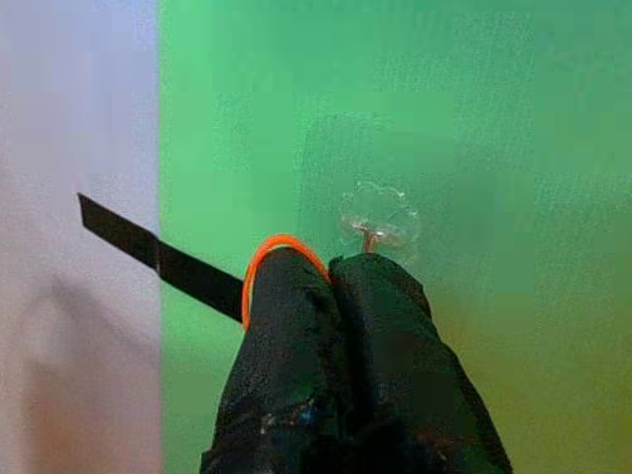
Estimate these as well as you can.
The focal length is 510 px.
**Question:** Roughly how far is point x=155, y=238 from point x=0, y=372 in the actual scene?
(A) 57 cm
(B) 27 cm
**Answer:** (B) 27 cm

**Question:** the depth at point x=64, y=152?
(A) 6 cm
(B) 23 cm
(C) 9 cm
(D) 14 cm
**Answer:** (B) 23 cm

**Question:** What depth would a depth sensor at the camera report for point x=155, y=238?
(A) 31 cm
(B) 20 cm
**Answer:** (B) 20 cm

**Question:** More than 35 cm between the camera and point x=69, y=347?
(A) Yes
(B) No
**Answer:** (B) No

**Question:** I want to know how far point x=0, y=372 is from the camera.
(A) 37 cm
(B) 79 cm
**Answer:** (A) 37 cm

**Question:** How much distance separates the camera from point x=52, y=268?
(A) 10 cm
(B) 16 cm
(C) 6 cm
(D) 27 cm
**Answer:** (D) 27 cm

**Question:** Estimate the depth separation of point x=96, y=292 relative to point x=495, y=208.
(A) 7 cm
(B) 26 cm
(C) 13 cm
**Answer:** (C) 13 cm

